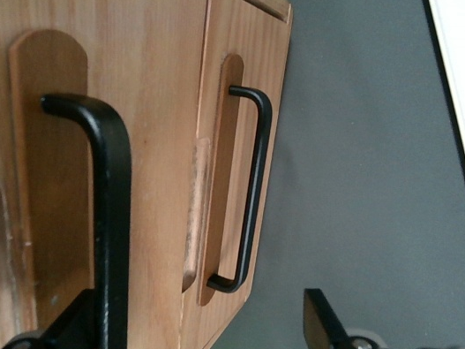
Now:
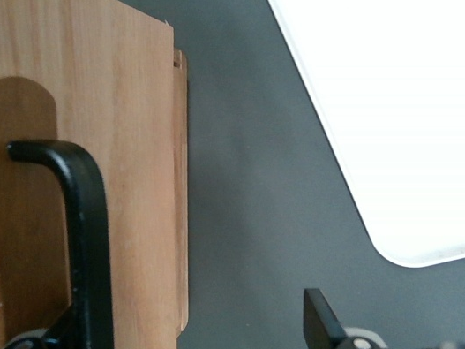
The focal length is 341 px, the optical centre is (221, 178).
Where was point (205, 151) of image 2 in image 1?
[298, 121]
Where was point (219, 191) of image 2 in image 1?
[307, 166]
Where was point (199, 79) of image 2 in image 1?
[305, 40]
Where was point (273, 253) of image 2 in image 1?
[358, 238]
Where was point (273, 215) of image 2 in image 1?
[367, 199]
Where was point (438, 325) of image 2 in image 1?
out of view
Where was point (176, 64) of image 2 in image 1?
[283, 19]
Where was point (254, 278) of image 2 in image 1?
[332, 261]
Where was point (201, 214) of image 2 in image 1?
[282, 188]
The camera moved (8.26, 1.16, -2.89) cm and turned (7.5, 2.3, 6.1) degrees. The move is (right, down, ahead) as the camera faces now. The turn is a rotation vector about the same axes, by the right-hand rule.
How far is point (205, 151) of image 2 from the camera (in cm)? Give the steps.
Same point in image 1: (298, 121)
Lens distortion: small
Without the rotation = (298, 121) rotated by (-7.5, -2.3, -6.1) degrees = (279, 159)
Shift in x = 279 − 205 = 74 px
Pixels from centre = 279 − 221 = 58 px
Depth = (focal length × move right − pixels from centre × move ahead) ÷ shift = (341 × 8.26 − 58 × (-2.89)) ÷ 74 = (2816.66 − (-167.62)) ÷ 74 = 2984.28 ÷ 74 = 40.3 cm
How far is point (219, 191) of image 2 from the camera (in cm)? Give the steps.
Same point in image 1: (307, 166)
Lens distortion: small
Without the rotation = (307, 166) rotated by (-7.5, -2.3, -6.1) degrees = (293, 202)
Shift in x = 293 − 219 = 74 px
Pixels from centre = 293 − 221 = 72 px
Depth = (focal length × move right − pixels from centre × move ahead) ÷ shift = (341 × 8.26 − 72 × (-2.89)) ÷ 74 = (2816.66 − (-208.08)) ÷ 74 = 3024.74 ÷ 74 = 40.9 cm
